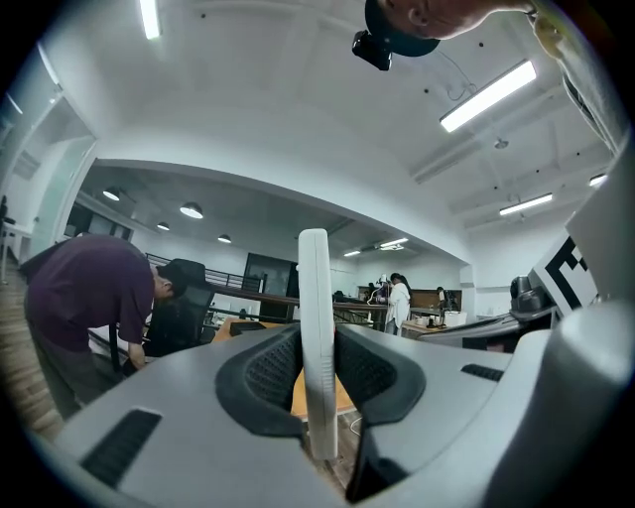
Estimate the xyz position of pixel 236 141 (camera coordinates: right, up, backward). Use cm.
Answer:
(-99.5, 137.1, -144.9)

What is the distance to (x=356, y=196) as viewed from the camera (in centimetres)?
195.7

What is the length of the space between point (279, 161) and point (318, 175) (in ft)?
1.709

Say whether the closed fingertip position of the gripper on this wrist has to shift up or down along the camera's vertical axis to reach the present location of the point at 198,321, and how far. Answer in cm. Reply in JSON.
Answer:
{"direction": "down", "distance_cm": 51.0}

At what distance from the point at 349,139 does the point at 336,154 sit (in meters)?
0.522

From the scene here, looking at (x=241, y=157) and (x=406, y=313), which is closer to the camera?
(x=241, y=157)

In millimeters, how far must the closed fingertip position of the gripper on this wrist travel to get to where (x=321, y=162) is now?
2153

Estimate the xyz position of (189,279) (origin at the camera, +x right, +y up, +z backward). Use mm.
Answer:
(-1053, -213, -994)

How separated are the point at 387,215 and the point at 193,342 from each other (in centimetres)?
273.2

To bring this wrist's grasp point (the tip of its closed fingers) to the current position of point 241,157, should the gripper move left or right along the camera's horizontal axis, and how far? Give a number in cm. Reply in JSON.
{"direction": "left", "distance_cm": 89.0}

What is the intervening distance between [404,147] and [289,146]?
84.01 inches

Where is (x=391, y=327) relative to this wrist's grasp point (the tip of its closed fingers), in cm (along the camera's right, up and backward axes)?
(118.9, -116.9, -205.3)

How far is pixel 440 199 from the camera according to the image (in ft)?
9.828

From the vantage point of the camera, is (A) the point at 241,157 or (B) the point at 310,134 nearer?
(A) the point at 241,157

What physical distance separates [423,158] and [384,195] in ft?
4.637

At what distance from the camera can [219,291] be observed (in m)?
1.222

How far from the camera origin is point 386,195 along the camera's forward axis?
7.227 feet

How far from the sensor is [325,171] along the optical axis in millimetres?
1840

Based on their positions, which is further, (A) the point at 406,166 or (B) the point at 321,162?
(A) the point at 406,166

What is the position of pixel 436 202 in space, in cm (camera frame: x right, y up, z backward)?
(275.2, 117.9, -288.0)

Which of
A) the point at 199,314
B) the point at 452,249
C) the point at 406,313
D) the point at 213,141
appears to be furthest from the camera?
the point at 452,249

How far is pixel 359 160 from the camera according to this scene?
2.111 m

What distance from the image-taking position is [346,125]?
203.9cm

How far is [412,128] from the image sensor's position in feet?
6.075

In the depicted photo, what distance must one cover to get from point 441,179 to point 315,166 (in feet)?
9.373

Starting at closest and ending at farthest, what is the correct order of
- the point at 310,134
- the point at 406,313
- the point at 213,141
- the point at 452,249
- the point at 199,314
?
the point at 199,314 → the point at 213,141 → the point at 310,134 → the point at 406,313 → the point at 452,249

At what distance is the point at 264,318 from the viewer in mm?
1425
